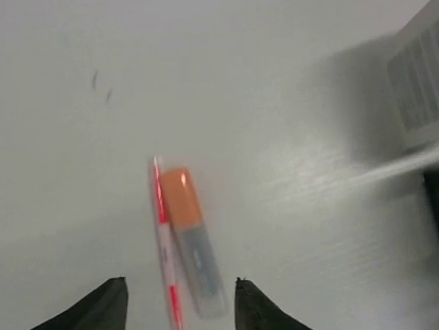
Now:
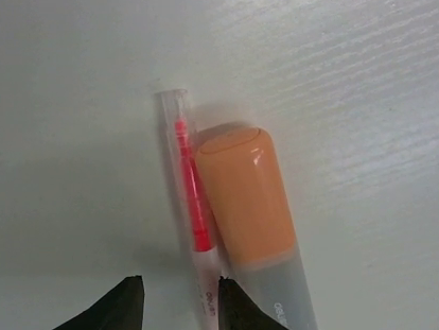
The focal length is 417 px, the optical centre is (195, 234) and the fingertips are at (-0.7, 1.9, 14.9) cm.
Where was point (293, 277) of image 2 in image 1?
[202, 237]
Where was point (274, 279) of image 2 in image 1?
[192, 237]
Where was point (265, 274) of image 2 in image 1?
[187, 233]
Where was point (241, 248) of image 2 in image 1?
[175, 218]
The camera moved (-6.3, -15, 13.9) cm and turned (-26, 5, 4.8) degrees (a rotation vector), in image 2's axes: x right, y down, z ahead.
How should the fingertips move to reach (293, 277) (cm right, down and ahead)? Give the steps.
In image 1: (202, 237)
Lens distortion: small
Without the rotation = (202, 237) rotated by (26, -5, -4.8) degrees = (155, 35)
Disparity in y = 35 - 277 = -242 px
Pixels from centre = 35 - 234 = -199 px
Depth = (focal length · move down - pixels from centre · move ahead) / disparity = (417 · (-15) - (-199) · 13.9) / (-242) = (-6255 - (-2766.1)) / (-242) = -3488.9 / (-242) = 14.4 cm
Right of the camera = (x - centre x) · depth / focal length = (293 - 195) · 14.4 / 417 = 3.4 cm
Down from the camera = (y - centre y) · depth / focal length = (277 - 234) · 14.4 / 417 = 1.5 cm
From the fingertips = (right, down, depth) - fingertips = (3.4, 1.5, 14.4) - (-0.7, 1.9, 14.9) = (4.1, -0.4, -0.5) cm
Is that point where the fingertips would close? maybe
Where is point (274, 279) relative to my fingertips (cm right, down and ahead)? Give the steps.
In image 1: (192, 237)
Lens distortion: small
Without the rotation = (192, 237) rotated by (26, -5, -4.8) degrees = (144, 36)
Disparity in y = 36 - 279 = -243 px
Pixels from centre = 36 - 234 = -198 px
Depth = (focal length · move down - pixels from centre · move ahead) / disparity = (417 · (-15) - (-198) · 13.9) / (-243) = (-6255 - (-2752.2)) / (-243) = -3502.8 / (-243) = 14.4 cm
Right of the camera = (x - centre x) · depth / focal length = (274 - 195) · 14.4 / 417 = 2.7 cm
Down from the camera = (y - centre y) · depth / focal length = (279 - 234) · 14.4 / 417 = 1.6 cm
From the fingertips = (right, down, depth) - fingertips = (2.7, 1.6, 14.4) - (-0.7, 1.9, 14.9) = (3.4, -0.3, -0.5) cm
Is that point where the fingertips would close? maybe
